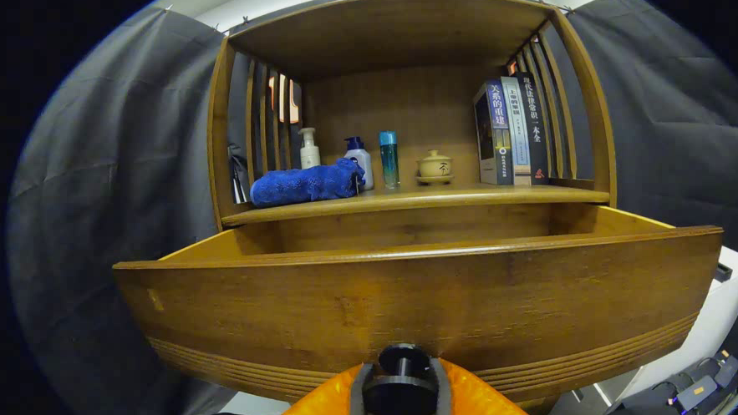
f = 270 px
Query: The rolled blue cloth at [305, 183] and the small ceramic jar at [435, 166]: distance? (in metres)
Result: About 0.283 m apart.
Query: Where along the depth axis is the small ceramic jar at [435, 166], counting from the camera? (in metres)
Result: 0.557 m or so.
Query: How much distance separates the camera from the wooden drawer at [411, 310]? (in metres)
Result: Its depth is about 0.127 m.
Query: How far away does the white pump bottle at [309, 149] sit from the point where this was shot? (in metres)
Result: 0.632 m from the camera.
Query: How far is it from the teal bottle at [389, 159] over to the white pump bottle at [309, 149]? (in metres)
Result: ~0.196 m
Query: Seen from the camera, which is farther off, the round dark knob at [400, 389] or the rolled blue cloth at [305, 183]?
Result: Farther: the rolled blue cloth
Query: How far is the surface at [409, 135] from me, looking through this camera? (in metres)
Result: Looks like 0.643 m.
